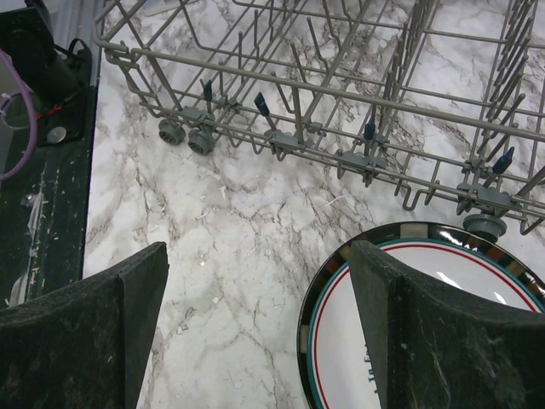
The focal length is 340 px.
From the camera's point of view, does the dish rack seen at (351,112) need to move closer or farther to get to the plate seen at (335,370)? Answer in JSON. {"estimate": "closer"}
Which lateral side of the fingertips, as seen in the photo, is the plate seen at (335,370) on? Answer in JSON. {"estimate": "right"}
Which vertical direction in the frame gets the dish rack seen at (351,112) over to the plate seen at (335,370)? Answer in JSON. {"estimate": "down"}
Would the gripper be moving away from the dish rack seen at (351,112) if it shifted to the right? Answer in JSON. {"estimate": false}
